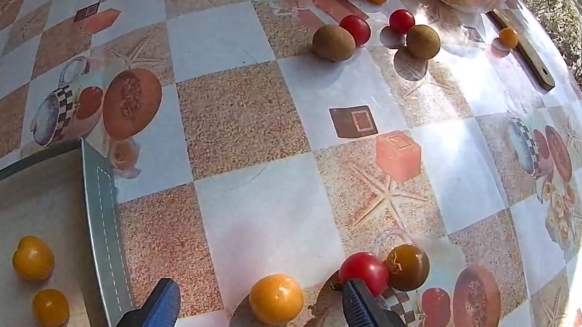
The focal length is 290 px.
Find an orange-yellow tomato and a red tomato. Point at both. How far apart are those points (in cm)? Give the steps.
Orange-yellow tomato: pixel (275, 298), depth ≈ 11.6 cm
Red tomato: pixel (365, 266), depth ≈ 12.1 cm
Gap across the image ≈ 4.1 cm
Depth gap = 12.1 − 11.6 = 0.5 cm
Distance = √(gap across the image² + depth gap²) = √(4.1² + 0.5²) = 4.1 cm
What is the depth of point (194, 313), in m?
0.134
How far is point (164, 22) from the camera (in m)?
0.176
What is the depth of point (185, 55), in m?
0.167
